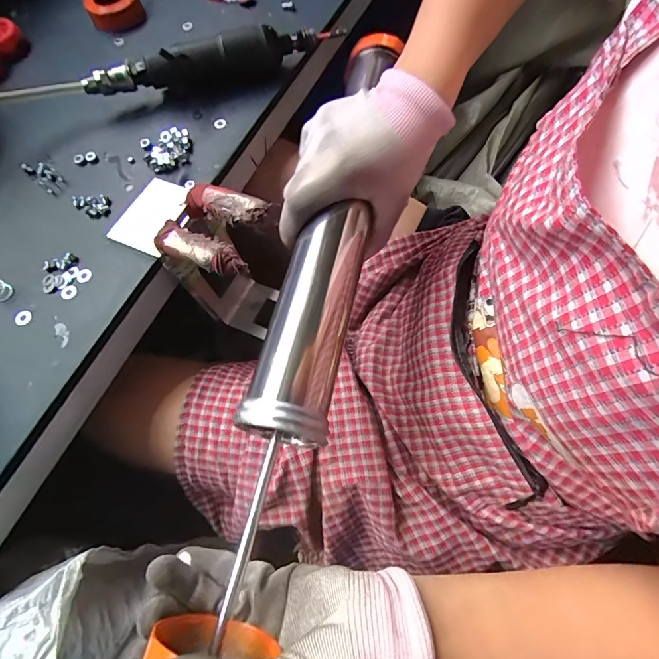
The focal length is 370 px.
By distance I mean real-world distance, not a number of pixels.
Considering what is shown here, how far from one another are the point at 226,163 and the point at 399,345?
249 mm

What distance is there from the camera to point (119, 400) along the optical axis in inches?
14.69

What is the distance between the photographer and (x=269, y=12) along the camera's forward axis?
461 millimetres

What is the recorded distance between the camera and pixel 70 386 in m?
0.292

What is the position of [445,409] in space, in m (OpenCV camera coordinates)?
(0.093, 0.065, 0.296)

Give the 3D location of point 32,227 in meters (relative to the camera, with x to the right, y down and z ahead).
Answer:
(-0.275, -0.094, 0.347)

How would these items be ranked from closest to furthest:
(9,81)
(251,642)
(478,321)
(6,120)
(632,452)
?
(632,452)
(251,642)
(478,321)
(6,120)
(9,81)

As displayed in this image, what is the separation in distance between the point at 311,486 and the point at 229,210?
0.254m

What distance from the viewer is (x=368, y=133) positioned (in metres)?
0.258

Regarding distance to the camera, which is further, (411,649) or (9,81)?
(9,81)

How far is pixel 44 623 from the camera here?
252 millimetres

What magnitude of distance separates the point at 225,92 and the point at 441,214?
27.4cm

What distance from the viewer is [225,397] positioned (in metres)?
0.355

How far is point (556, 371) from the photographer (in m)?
0.194

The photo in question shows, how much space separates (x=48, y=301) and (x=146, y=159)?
162mm

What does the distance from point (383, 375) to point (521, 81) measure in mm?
697

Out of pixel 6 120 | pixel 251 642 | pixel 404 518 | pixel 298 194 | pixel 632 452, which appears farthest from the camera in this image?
pixel 6 120

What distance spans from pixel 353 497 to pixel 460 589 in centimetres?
12.9

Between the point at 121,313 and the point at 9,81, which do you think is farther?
the point at 9,81

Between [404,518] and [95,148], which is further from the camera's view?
[95,148]

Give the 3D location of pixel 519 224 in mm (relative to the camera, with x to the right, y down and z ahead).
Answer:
(103, -57, 204)

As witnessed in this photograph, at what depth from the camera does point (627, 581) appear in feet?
0.758

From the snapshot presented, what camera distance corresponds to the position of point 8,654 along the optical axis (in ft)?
0.776
